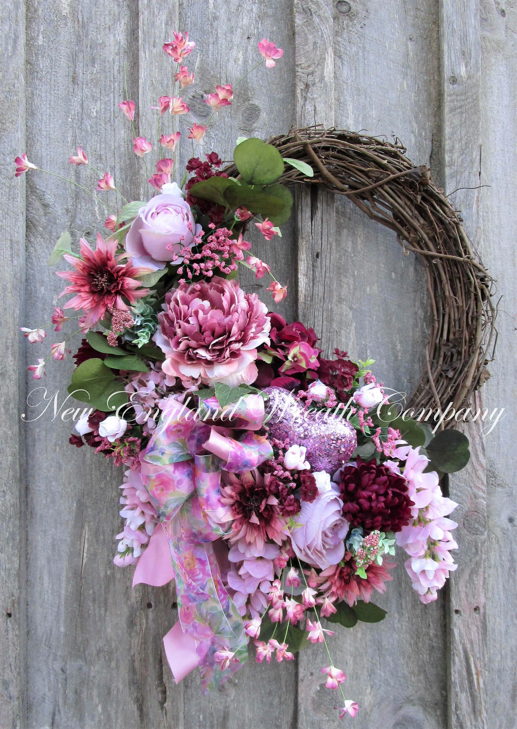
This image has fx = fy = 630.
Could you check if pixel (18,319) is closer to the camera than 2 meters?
Yes

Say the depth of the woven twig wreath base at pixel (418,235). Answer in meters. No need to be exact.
Approx. 0.88 meters

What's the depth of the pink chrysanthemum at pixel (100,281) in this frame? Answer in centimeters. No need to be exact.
Approx. 74 centimeters

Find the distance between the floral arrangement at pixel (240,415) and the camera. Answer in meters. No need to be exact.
Approx. 0.73 meters

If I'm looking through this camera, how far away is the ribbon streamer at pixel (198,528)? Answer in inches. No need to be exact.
Approx. 30 inches

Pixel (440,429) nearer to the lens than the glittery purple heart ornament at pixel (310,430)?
No

